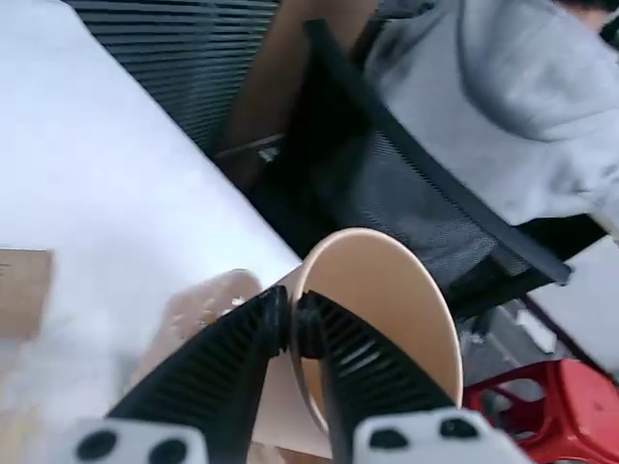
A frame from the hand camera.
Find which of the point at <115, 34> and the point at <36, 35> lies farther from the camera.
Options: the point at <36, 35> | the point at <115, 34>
the point at <115, 34>
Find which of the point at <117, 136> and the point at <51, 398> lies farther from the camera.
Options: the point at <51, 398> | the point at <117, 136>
the point at <117, 136>
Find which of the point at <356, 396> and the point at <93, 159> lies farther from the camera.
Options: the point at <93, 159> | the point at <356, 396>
the point at <93, 159>
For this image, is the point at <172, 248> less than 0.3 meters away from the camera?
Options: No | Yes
No
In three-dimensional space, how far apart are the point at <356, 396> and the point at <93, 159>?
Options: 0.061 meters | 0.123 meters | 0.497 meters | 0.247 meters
0.497 meters
